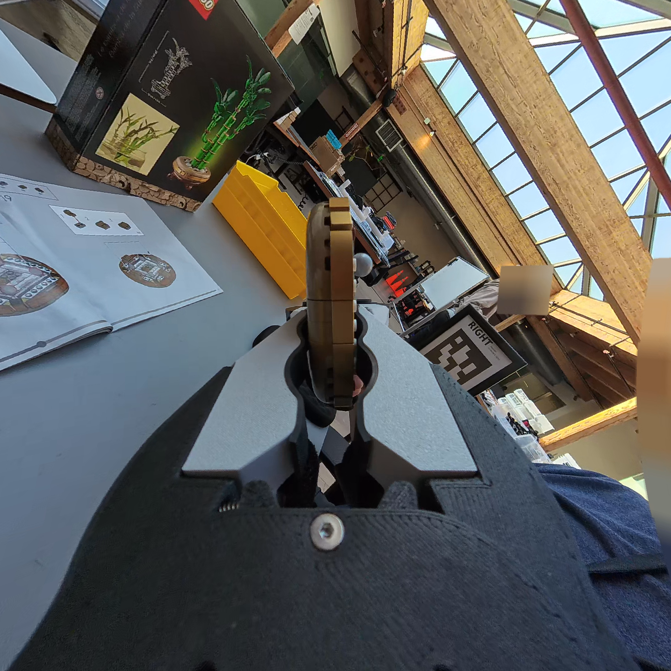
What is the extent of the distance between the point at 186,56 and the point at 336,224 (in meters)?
0.37

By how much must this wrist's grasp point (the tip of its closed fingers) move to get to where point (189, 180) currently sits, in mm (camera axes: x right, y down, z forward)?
(-230, -231, 292)

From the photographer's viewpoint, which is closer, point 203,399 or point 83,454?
point 203,399

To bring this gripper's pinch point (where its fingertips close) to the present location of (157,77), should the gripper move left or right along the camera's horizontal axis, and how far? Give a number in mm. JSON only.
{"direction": "left", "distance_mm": 195}

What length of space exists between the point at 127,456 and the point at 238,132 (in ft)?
1.49

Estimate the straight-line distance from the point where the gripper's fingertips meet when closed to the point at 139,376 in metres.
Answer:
0.22

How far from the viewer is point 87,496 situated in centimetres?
18.8

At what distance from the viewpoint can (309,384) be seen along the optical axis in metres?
0.44

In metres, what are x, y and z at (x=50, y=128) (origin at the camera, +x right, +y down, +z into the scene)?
(-0.339, -0.246, 0.335)

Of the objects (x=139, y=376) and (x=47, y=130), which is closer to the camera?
(x=139, y=376)

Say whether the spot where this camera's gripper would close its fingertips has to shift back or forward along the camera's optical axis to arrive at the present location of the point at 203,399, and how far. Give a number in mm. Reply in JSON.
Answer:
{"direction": "back", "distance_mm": 70}

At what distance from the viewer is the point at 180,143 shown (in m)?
0.39

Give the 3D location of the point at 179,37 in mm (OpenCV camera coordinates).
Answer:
(-162, -309, 292)

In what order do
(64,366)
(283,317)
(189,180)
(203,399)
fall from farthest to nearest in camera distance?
(283,317), (189,180), (64,366), (203,399)

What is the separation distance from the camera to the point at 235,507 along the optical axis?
0.208 feet

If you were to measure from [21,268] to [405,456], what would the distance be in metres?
0.31

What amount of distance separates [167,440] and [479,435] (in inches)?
3.10

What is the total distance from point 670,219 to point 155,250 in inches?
294.81

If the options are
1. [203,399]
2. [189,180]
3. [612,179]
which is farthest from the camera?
[612,179]

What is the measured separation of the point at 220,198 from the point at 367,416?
2.122 feet

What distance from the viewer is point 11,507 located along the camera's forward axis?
160mm

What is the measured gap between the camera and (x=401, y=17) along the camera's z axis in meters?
4.81

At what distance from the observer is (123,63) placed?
288mm

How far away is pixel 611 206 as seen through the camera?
144.07 inches

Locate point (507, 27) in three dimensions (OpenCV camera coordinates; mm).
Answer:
(1994, -3572, 3268)

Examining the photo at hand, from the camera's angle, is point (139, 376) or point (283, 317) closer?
point (139, 376)

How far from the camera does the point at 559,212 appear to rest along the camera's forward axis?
151.48 inches
